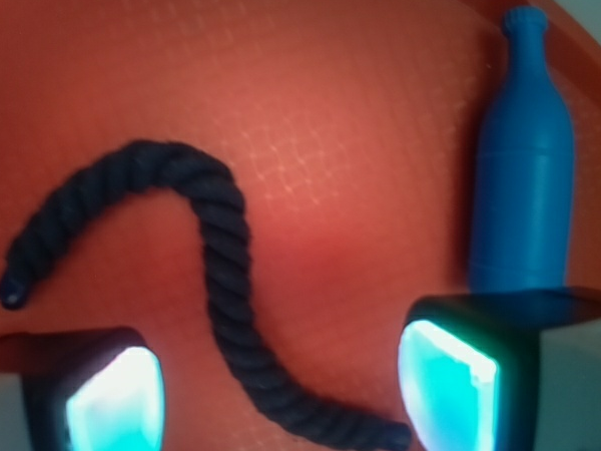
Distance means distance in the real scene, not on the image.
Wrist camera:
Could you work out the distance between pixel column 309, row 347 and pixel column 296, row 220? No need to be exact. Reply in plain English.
Pixel column 296, row 220 lies at a distance from pixel column 309, row 347 of about 5 cm.

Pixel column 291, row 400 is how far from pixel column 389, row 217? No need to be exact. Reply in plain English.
The straight-line distance between pixel column 389, row 217 and pixel column 291, row 400 is 8 cm.

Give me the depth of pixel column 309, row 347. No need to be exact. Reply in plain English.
Pixel column 309, row 347 lies at roughly 14 cm from the camera.

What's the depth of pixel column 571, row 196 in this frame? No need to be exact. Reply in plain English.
Measured from the camera, pixel column 571, row 196 is 12 cm away.

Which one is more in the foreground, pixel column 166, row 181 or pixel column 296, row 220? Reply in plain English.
Weighing pixel column 166, row 181 against pixel column 296, row 220 for camera distance, the nearer is pixel column 166, row 181.

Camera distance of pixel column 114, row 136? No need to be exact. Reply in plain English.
Pixel column 114, row 136 has a depth from the camera of 12 cm.

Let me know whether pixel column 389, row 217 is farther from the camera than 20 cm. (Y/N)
N

